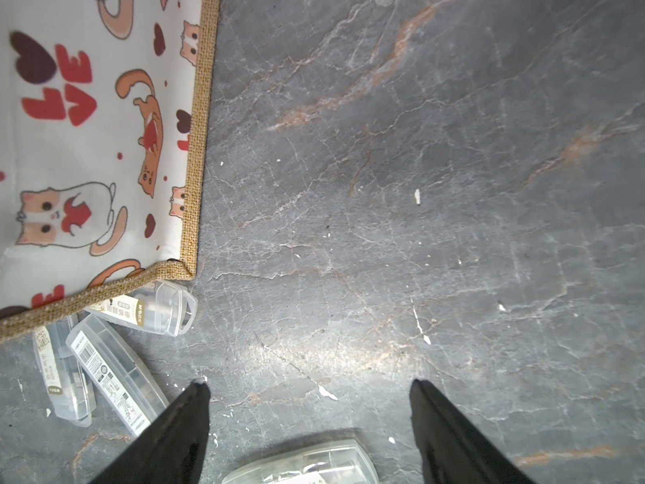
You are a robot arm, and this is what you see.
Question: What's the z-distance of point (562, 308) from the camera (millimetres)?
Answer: Approximately 167mm.

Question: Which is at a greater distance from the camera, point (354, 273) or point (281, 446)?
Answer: Point (281, 446).

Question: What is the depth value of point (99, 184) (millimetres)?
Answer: Approximately 133mm.

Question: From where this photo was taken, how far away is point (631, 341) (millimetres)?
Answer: Approximately 161mm.

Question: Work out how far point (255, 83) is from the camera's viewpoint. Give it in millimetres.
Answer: Approximately 191mm.

